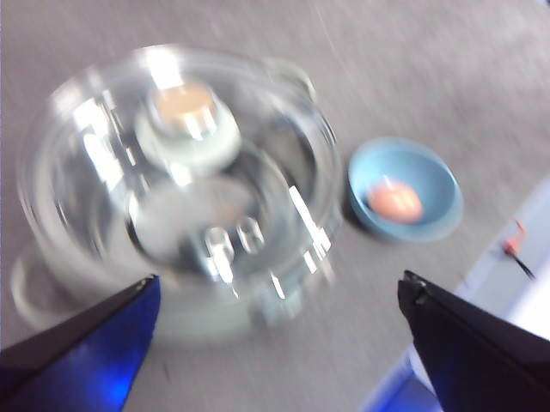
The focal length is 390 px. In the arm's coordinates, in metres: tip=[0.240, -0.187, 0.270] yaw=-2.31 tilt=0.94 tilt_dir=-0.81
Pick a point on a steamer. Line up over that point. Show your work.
Steamer: at (185, 300)
Spot straight below the gripper: (255, 394)
Offset right in the picture ≈ -0.053 m
Offset up in the picture ≈ 0.040 m
Picture right, in the arm's axes = (cos(yaw), sin(yaw)) = (cos(-2.31), sin(-2.31)) = (-0.674, -0.739)
Picture up, in the arm's axes = (-sin(yaw), cos(yaw)) = (0.739, -0.674)
Move = offset right × picture right + offset up × picture up = -0.053 × (-0.674, -0.739) + 0.040 × (0.739, -0.674) = (0.065, 0.012) m
Target = tip + move = (0.240, -0.187) + (0.065, 0.012) = (0.305, -0.175) m
Distance to move = √(0.065² + 0.012²) = 0.066 m
Lined up already (within 0.02 m)? 0.066 ≥ 0.02, so no
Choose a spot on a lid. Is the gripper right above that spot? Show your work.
Lid: at (95, 215)
Spot straight below the gripper: (255, 394)
Offset right in the picture ≈ -0.145 m
Offset up in the picture ≈ 0.129 m
Picture right, in the arm's axes = (cos(yaw), sin(yaw)) = (cos(-2.31), sin(-2.31)) = (-0.674, -0.739)
Picture up, in the arm's axes = (-sin(yaw), cos(yaw)) = (0.739, -0.674)
Move = offset right × picture right + offset up × picture up = -0.145 × (-0.674, -0.739) + 0.129 × (0.739, -0.674) = (0.193, 0.020) m
Target = tip + move = (0.240, -0.187) + (0.193, 0.020) = (0.433, -0.167) m
Distance to move = √(0.193² + 0.020²) = 0.194 m
Lined up (within 0.02 m)? 0.194 ≥ 0.02, so no
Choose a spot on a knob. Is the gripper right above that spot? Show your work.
Knob: at (185, 120)
Spot straight below the gripper: (255, 394)
Offset right in the picture ≈ -0.057 m
Offset up in the picture ≈ 0.138 m
Picture right, in the arm's axes = (cos(yaw), sin(yaw)) = (cos(-2.31), sin(-2.31)) = (-0.674, -0.739)
Picture up, in the arm's axes = (-sin(yaw), cos(yaw)) = (0.739, -0.674)
Move = offset right × picture right + offset up × picture up = -0.057 × (-0.674, -0.739) + 0.138 × (0.739, -0.674) = (0.140, -0.051) m
Target = tip + move = (0.240, -0.187) + (0.140, -0.051) = (0.380, -0.238) m
Distance to move = √(0.140² + (-0.051)²) = 0.149 m
Lined up (within 0.02 m)? 0.149 ≥ 0.02, so no
